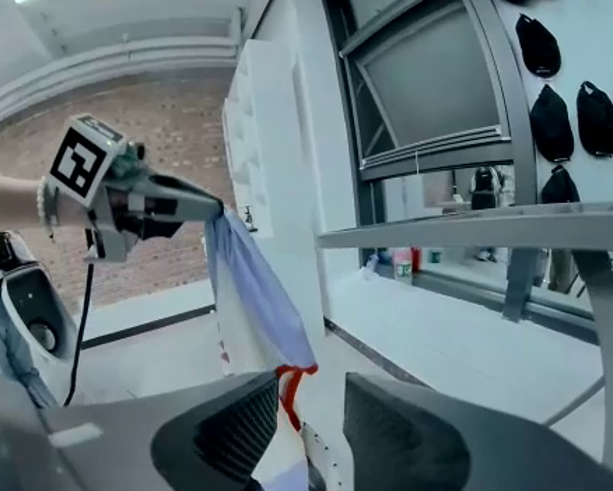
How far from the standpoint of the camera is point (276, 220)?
1119mm

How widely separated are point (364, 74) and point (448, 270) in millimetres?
1320

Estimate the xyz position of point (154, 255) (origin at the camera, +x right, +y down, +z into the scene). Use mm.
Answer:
(-1398, 65, 1724)

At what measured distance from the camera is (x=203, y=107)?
5.844ft

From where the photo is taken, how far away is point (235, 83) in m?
1.29

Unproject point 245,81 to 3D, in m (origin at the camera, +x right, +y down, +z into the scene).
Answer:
(-0.364, -0.992, 1.106)

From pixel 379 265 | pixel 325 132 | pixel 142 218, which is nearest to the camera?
pixel 142 218

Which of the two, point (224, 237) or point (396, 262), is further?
point (396, 262)

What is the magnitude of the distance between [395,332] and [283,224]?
0.78m

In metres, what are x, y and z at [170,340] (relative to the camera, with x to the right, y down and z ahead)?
(-1.164, 0.782, 1.510)

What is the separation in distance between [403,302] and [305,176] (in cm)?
85.1

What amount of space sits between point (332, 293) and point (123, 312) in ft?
6.34

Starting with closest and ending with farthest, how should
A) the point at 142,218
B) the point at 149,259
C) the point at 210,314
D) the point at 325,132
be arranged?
the point at 142,218, the point at 325,132, the point at 149,259, the point at 210,314

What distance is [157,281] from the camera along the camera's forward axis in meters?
1.74

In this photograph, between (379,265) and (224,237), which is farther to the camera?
(379,265)

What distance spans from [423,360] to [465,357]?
198 millimetres

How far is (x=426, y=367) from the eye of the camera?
73.5cm

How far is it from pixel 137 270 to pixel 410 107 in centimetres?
245.1

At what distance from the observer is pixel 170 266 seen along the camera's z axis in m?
1.79

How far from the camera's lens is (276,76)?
3.377ft

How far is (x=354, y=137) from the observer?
1.23 m

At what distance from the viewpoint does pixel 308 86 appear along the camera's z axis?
1104 mm

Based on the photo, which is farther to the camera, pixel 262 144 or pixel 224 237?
pixel 262 144
